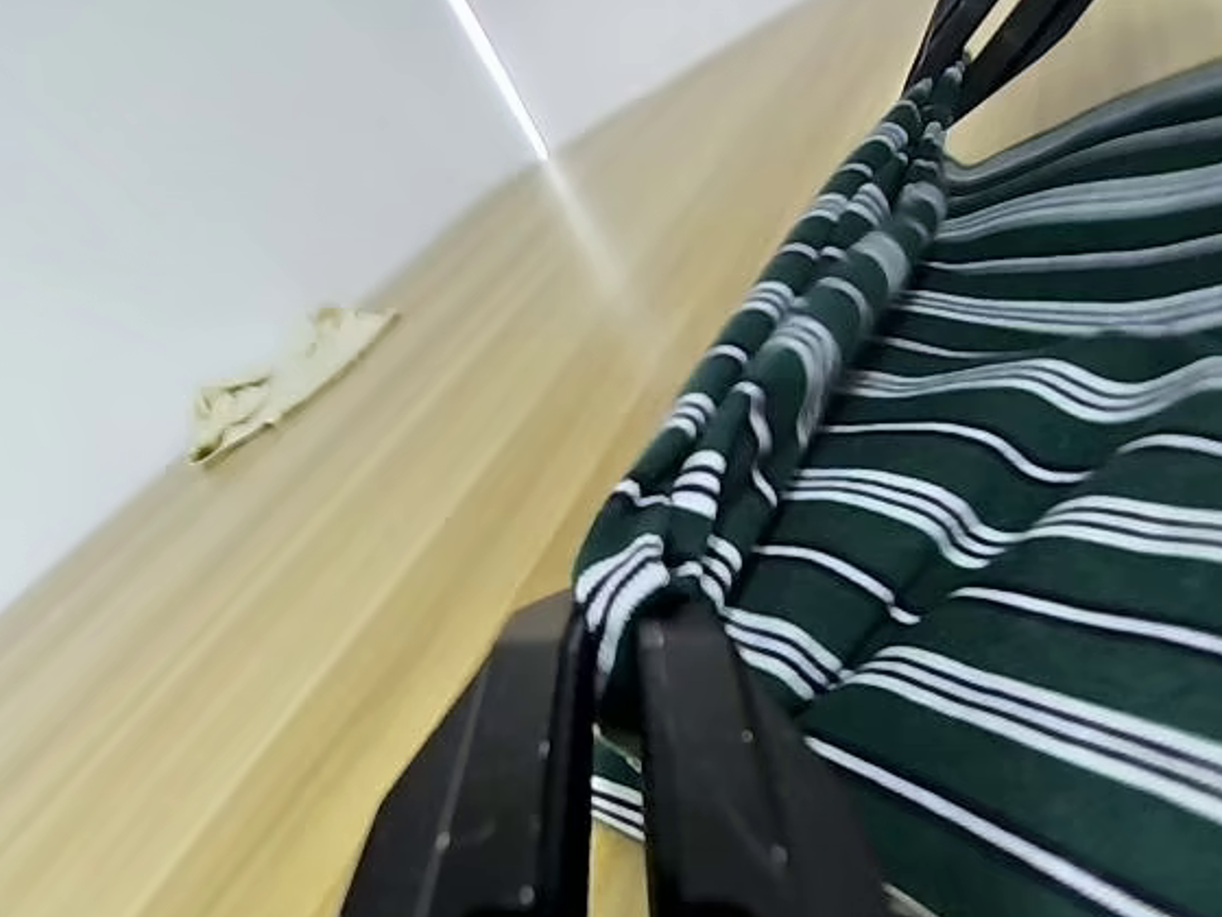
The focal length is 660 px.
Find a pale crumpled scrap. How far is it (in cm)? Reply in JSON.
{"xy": [291, 374], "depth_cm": 63.9}
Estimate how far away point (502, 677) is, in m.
0.07
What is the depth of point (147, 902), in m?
0.20
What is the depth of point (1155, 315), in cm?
15.1
